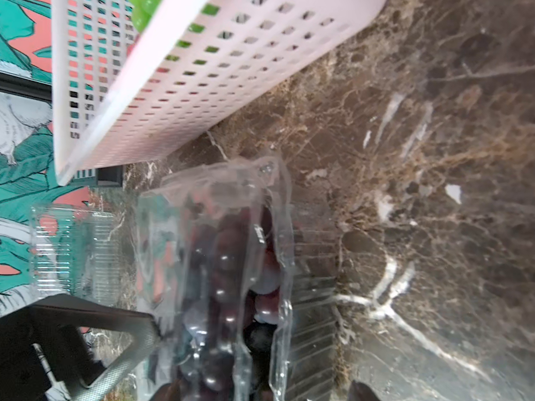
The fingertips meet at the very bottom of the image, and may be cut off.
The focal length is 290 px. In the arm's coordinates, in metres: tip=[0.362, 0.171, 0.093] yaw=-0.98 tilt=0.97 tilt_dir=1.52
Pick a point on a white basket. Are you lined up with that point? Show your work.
White basket: at (291, 10)
Going straight down, the gripper lands at: (383, 345)
Offset right in the image ≈ -0.005 m
Offset up in the image ≈ 0.136 m
Image right, in the arm's axes = (cos(yaw), sin(yaw)) = (cos(-0.98), sin(-0.98)) = (0.557, -0.830)
Image up, in the arm's axes = (-sin(yaw), cos(yaw)) = (0.830, 0.557)
Move = offset right × image right + offset up × image up = -0.005 × (0.557, -0.830) + 0.136 × (0.830, 0.557) = (0.110, 0.080) m
Target = tip + move = (0.362, 0.171) + (0.110, 0.080) = (0.472, 0.251) m
Length of the move = √(0.110² + 0.080²) = 0.136 m
Lined up (within 0.02 m)? 0.136 ≥ 0.02, so no
